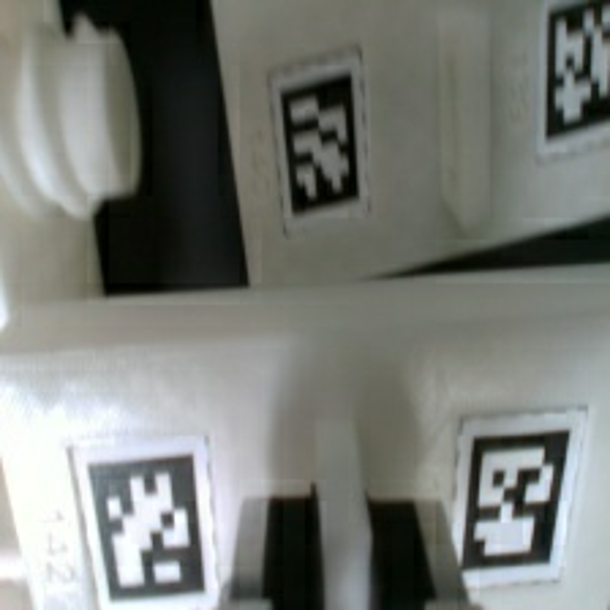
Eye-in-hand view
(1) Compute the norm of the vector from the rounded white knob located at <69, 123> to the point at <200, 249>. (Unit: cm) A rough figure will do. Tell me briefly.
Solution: Just about 5 cm.
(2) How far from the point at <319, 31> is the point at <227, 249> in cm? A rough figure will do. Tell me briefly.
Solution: Close to 5 cm.
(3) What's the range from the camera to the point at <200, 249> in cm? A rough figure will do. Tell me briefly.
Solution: Looks like 14 cm.
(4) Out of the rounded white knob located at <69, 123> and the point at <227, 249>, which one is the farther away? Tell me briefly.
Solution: The more distant is the point at <227, 249>.
